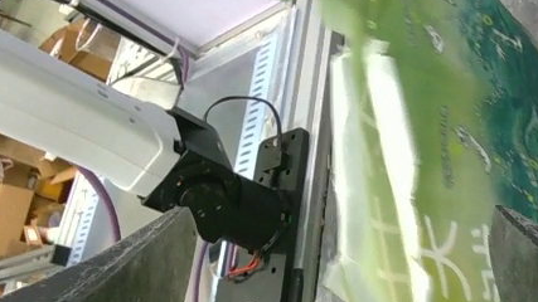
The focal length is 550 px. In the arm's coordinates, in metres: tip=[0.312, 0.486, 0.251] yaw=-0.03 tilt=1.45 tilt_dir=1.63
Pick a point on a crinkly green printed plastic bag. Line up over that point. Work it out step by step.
Crinkly green printed plastic bag: pixel (463, 139)
Spot straight below the gripper: (419, 261)
Offset right in the image: about 0.016 m
Offset up in the image: about 0.047 m
Image right, in the arm's axes = (cos(yaw), sin(yaw)) = (cos(-0.03), sin(-0.03)) = (1.000, -0.030)
Image up, in the arm's axes = (-sin(yaw), cos(yaw)) = (0.030, 1.000)
Move = offset right * image right + offset up * image up = 0.016 * (1.000, -0.030) + 0.047 * (0.030, 1.000) = (0.017, 0.047) m
New position = tip + move = (0.312, 0.486) + (0.017, 0.047) = (0.329, 0.533) m
Length of the move = sqrt(0.017^2 + 0.047^2) = 0.050 m
Already lined up (within 0.02 m)? 0.050 >= 0.02, so no
